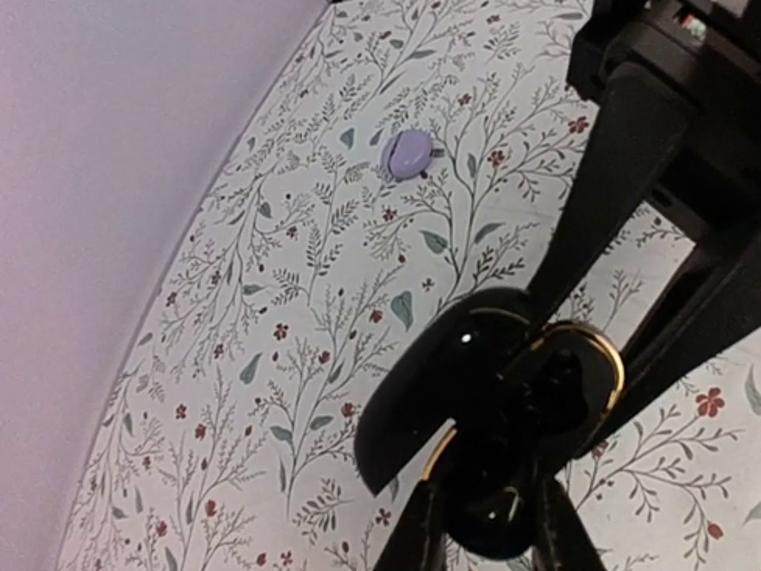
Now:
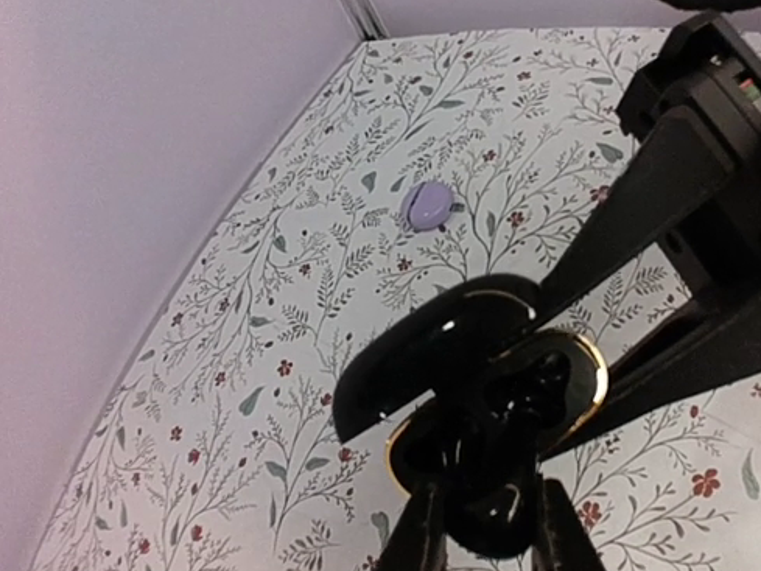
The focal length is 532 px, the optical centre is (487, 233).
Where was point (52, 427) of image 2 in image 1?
[60, 423]
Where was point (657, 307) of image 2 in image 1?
[645, 230]
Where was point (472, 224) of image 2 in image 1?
[453, 168]
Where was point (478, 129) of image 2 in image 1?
[451, 75]
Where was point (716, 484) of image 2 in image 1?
[720, 403]
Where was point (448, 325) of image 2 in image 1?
moved
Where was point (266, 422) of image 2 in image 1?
[268, 387]
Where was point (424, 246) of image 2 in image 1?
[407, 194]
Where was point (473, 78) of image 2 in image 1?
[443, 27]
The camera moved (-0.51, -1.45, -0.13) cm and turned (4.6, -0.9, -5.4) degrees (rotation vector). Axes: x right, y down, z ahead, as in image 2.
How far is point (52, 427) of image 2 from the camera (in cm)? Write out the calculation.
In image 1: (60, 423)
Lens distortion: too large to triangulate
Estimated depth ≈ 43.7 cm
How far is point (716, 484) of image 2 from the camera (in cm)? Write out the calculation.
In image 1: (720, 403)
Lens distortion: too large to triangulate
Estimated depth ≈ 27.7 cm
